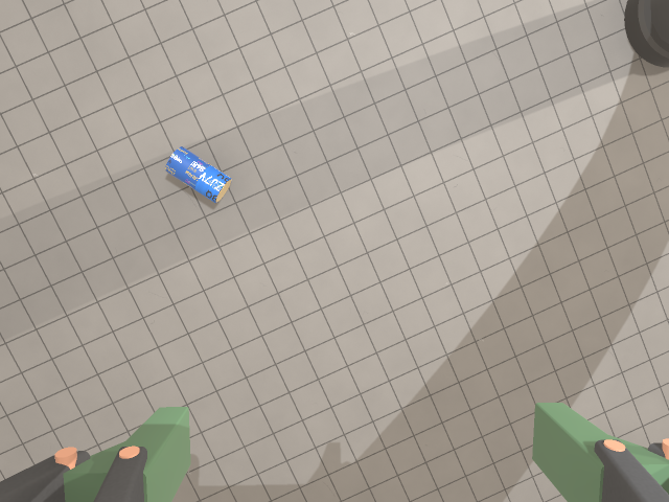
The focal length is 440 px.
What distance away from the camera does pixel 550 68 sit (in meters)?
0.405

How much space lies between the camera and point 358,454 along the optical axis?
1.403ft

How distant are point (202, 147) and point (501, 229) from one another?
0.941 feet

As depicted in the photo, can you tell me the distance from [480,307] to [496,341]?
0.121 ft

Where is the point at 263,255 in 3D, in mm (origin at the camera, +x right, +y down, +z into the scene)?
(-65, 4, 406)

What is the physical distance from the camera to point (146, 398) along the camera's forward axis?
0.412 meters

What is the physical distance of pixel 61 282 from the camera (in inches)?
15.68

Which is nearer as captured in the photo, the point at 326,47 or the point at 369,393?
the point at 326,47

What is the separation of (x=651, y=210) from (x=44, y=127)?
56.6cm

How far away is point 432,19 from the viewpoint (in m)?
0.395

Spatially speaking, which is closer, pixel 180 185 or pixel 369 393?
pixel 180 185

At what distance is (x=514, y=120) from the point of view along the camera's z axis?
40.7cm

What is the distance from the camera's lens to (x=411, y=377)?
1.389 ft

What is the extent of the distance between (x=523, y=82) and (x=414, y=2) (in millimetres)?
123

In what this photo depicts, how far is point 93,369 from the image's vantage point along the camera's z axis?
1.335 ft

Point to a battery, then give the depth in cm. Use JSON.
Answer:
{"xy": [198, 174], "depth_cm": 37.1}

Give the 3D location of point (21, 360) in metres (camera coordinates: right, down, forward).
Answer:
(-0.287, 0.100, 0.403)
